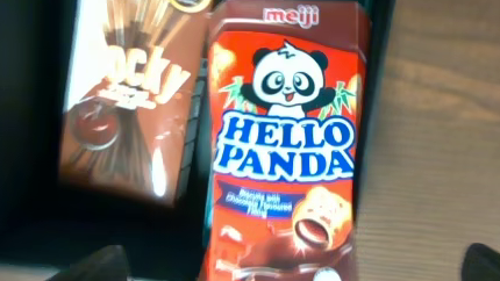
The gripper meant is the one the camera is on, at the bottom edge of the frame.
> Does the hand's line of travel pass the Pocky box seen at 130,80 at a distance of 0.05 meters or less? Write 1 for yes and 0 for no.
0
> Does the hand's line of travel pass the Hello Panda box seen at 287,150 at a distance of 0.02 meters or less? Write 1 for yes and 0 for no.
1
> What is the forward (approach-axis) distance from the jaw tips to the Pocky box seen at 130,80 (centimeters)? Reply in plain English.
In the gripper's forward direction, the gap from the tips to the Pocky box seen at 130,80 measures 14.0 centimeters.
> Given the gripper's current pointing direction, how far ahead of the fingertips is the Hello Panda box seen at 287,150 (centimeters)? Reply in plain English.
For the fingertips to be even with the Hello Panda box seen at 287,150, the arm must advance 9.0 centimeters.
